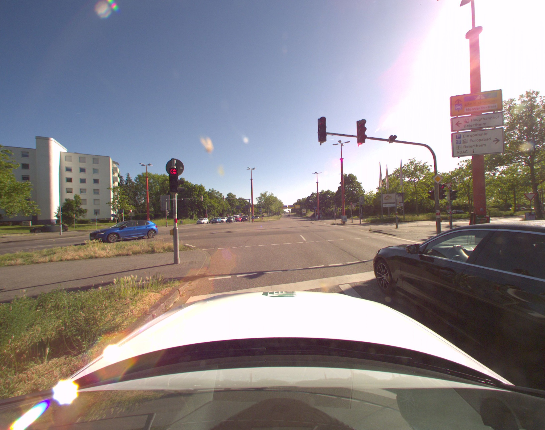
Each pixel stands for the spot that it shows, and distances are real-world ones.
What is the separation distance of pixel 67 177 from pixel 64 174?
896mm

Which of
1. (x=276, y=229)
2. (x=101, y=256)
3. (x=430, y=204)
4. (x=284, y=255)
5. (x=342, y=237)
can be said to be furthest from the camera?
(x=430, y=204)

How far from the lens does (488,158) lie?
2574 cm

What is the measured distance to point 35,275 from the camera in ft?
19.5

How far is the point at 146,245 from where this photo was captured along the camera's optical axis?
9.39 meters

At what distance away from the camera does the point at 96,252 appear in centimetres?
916

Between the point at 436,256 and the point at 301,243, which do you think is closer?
the point at 436,256

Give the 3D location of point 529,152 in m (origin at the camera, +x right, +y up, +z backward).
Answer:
(28.08, 6.73, -22.56)

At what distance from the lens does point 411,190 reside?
38277mm

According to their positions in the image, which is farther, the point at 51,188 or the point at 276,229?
the point at 51,188

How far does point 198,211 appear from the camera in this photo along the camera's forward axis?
78118 millimetres

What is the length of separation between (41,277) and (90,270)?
3.32 feet

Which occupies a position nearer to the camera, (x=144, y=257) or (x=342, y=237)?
(x=144, y=257)

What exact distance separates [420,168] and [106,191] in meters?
75.0

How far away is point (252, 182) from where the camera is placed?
1907 inches

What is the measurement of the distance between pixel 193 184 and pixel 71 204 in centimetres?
2919

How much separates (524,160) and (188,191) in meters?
68.2

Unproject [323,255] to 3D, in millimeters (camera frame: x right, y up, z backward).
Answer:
(1806, -1584, -7778)

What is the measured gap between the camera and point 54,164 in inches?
1931

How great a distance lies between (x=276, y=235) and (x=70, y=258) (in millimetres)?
10939

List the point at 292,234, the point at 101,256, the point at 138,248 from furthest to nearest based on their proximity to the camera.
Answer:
the point at 292,234 → the point at 138,248 → the point at 101,256

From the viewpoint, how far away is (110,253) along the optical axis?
8841 mm

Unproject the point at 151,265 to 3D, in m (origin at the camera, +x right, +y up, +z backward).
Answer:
(-4.11, -1.67, -6.69)
